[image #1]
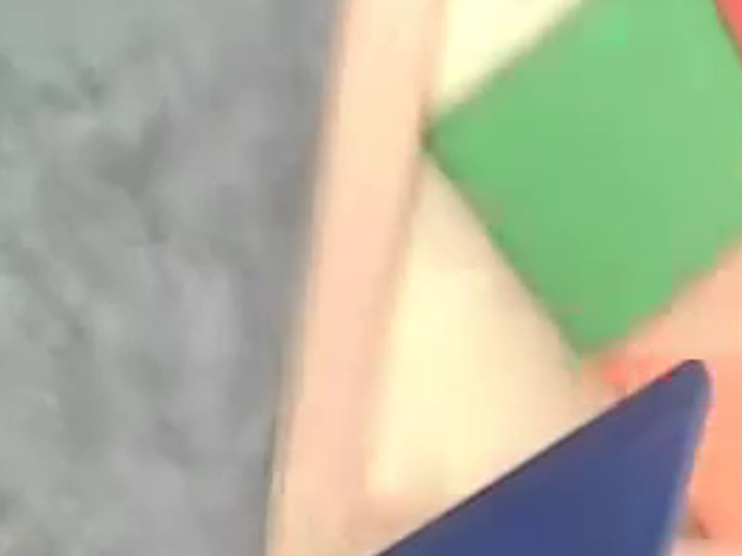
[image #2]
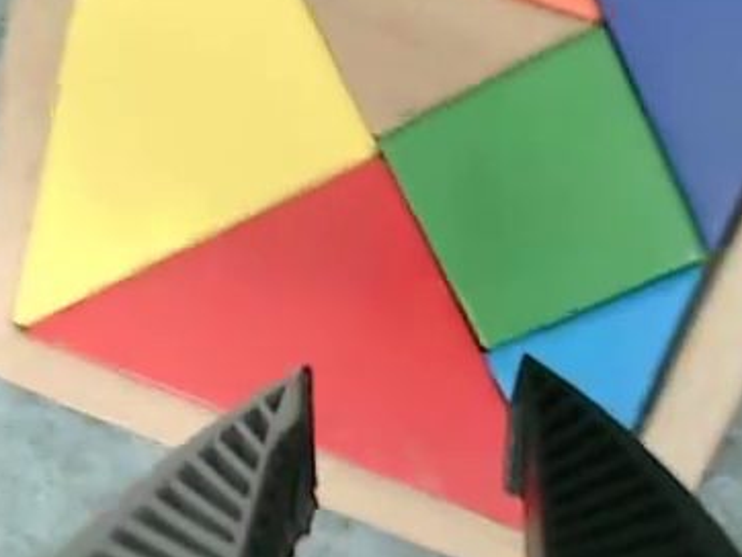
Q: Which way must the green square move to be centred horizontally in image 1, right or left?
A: left
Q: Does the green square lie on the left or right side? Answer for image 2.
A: right
